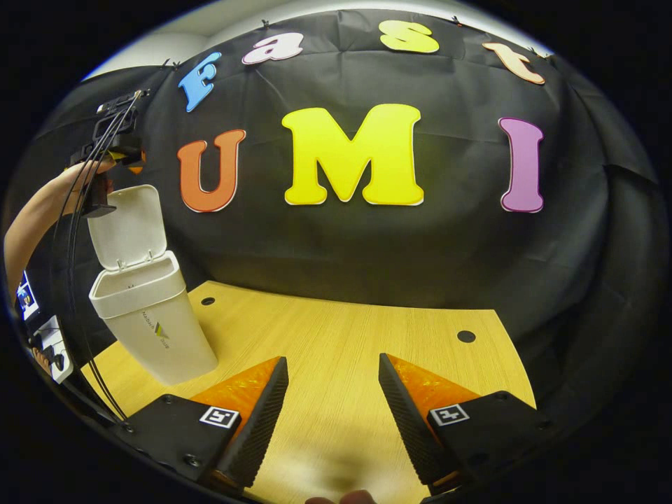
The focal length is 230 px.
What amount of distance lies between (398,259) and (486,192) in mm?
299

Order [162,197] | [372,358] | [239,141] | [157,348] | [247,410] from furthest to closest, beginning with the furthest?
[162,197] > [239,141] > [372,358] > [157,348] > [247,410]

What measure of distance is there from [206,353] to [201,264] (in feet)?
1.552

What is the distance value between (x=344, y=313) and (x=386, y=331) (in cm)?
14.4

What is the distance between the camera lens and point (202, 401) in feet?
0.235

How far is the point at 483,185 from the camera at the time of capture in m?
0.414

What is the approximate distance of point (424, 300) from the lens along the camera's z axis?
621mm

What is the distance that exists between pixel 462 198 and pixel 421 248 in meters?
0.177

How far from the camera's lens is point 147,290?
26.3 cm

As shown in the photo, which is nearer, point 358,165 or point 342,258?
point 358,165

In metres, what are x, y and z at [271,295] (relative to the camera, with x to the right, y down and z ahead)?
(-0.223, 0.169, 0.741)

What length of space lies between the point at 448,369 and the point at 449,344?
9.7 centimetres

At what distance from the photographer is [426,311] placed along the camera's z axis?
25.13 inches

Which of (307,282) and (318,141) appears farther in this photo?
(307,282)

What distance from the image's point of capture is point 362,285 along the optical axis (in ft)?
2.092

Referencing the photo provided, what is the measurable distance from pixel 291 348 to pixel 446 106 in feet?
2.516

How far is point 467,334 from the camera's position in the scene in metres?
0.508

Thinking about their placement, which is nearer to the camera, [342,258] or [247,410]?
[247,410]

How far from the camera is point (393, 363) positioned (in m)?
0.124

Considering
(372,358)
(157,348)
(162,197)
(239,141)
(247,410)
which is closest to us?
(247,410)

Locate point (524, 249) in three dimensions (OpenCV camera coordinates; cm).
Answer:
(51.6, -1.3, 44.9)

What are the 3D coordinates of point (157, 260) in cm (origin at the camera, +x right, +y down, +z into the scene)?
(-41.5, 1.9, 39.8)

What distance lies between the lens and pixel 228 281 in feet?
2.506
